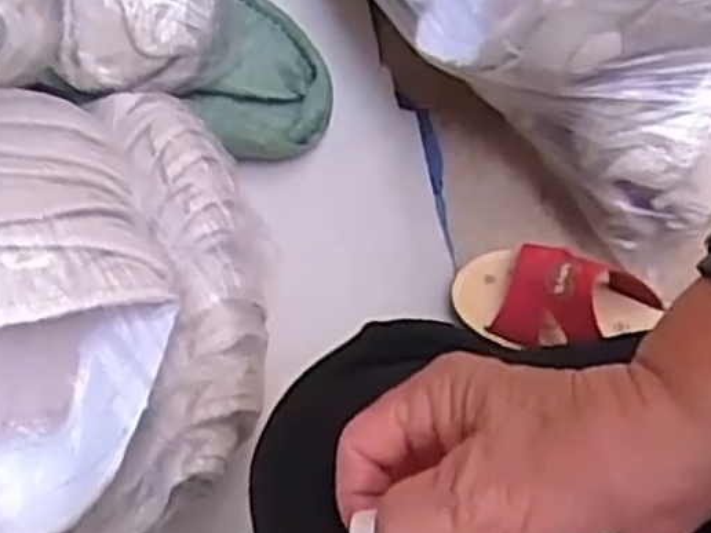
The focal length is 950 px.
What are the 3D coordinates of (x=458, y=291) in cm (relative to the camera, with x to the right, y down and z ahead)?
(8.6, 2.0, 80.5)

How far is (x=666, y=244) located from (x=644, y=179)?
0.07 metres

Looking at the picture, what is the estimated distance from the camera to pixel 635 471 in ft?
0.90

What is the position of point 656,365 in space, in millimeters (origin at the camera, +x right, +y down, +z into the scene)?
(87, 28, 282)

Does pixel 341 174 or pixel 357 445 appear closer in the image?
pixel 357 445

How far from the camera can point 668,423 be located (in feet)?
0.89

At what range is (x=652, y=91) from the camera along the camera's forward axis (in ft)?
2.40

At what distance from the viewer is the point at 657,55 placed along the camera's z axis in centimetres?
70.6

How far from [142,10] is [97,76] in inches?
2.86

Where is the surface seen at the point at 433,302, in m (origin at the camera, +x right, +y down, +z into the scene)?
(0.066, 0.029, 0.814)

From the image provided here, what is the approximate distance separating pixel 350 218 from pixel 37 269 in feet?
0.98

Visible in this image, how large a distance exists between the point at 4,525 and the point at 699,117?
1.859 ft

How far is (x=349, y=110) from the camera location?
87.6 centimetres

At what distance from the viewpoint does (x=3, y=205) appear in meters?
0.62

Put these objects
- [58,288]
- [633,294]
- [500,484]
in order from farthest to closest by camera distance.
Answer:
1. [633,294]
2. [58,288]
3. [500,484]

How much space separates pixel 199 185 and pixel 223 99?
0.20m

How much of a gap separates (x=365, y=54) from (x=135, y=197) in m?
0.33

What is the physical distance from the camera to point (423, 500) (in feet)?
0.96

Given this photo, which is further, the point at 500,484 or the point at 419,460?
the point at 419,460

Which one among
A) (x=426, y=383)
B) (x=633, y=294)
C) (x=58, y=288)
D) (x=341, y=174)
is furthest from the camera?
(x=341, y=174)

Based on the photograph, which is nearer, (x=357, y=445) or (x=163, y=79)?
(x=357, y=445)

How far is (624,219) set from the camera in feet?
2.58

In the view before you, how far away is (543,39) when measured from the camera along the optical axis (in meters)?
0.69
